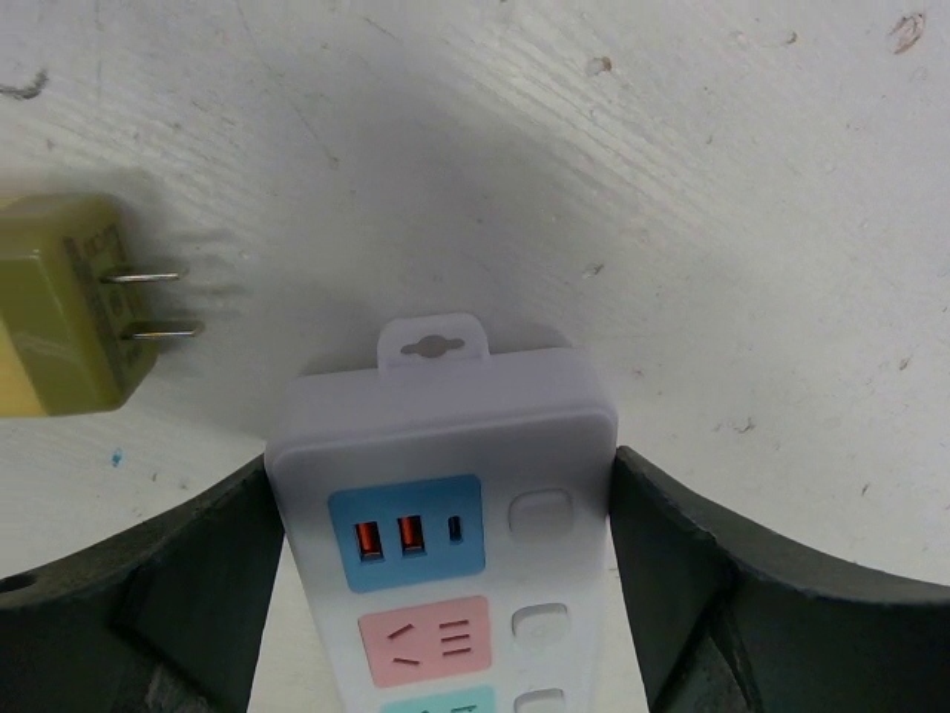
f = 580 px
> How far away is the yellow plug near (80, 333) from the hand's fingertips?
85 mm
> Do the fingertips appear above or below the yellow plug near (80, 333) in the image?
below
